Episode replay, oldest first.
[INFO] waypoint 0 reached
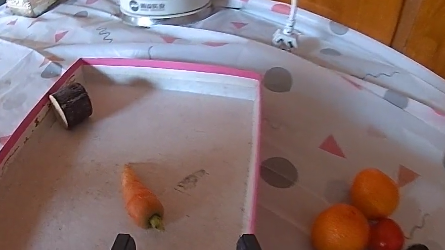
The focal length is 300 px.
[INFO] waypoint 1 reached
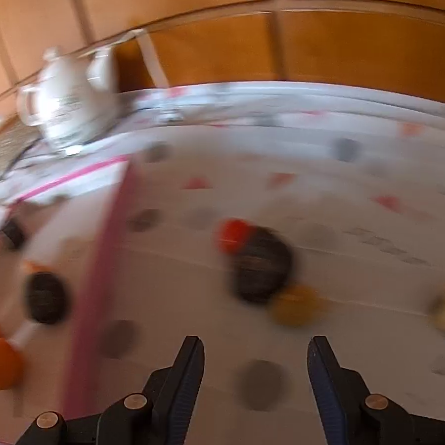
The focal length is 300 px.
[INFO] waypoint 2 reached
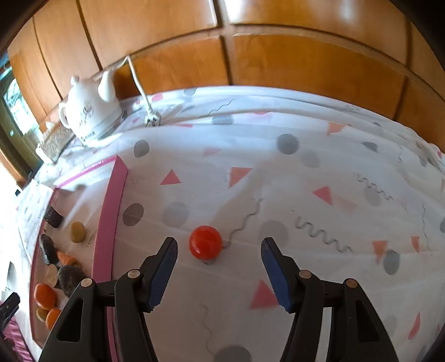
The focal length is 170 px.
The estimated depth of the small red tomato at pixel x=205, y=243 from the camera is 0.135 meters.
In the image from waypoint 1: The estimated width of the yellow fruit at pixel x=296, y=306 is 0.029 meters.
